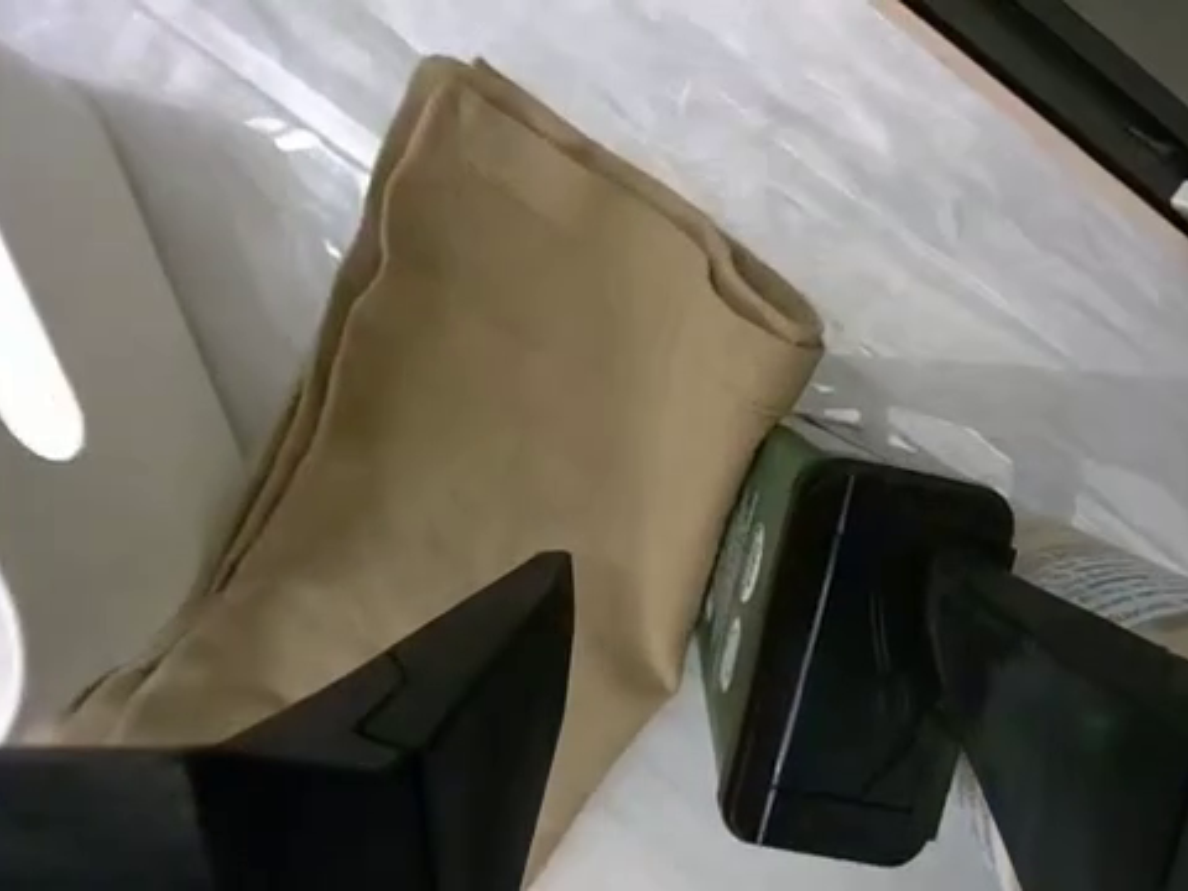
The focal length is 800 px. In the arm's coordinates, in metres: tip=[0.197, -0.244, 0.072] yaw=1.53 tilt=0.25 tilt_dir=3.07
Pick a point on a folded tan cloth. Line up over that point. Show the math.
Folded tan cloth: pixel (511, 424)
Going straight down, the gripper lands at: (755, 573)
Gap right in the image ~ -0.049 m
Gap up in the image ~ 0.018 m
Image right, in the arm's axes = (cos(yaw), sin(yaw)) = (cos(1.53), sin(1.53)) = (0.041, 0.999)
Image up, in the arm's axes = (-sin(yaw), cos(yaw)) = (-0.999, 0.041)
Move = gap right * image right + gap up * image up = -0.049 * (0.041, 0.999) + 0.018 * (-0.999, 0.041) = (-0.020, -0.048) m
Target = tip + move = (0.197, -0.244) + (-0.020, -0.048) = (0.177, -0.292) m
Distance to move = sqrt((-0.020)**2 + (-0.048)**2) = 0.052 m
Lined up to begin with (within 0.02 m)? 0.052 >= 0.02, so no
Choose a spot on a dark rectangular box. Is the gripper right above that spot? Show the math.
Dark rectangular box: pixel (845, 649)
Going straight down, the gripper lands at: (755, 573)
Gap right in the image ~ 0.013 m
Gap up in the image ~ -0.010 m
Image right, in the arm's axes = (cos(yaw), sin(yaw)) = (cos(1.53), sin(1.53)) = (0.041, 0.999)
Image up, in the arm's axes = (-sin(yaw), cos(yaw)) = (-0.999, 0.041)
Move = gap right * image right + gap up * image up = 0.013 * (0.041, 0.999) + (-0.010) * (-0.999, 0.041) = (0.011, 0.013) m
Target = tip + move = (0.197, -0.244) + (0.011, 0.013) = (0.208, -0.231) m
Distance to move = sqrt(0.011**2 + 0.013**2) = 0.017 m
Lined up (within 0.02 m)? 0.017 < 0.02, so yes
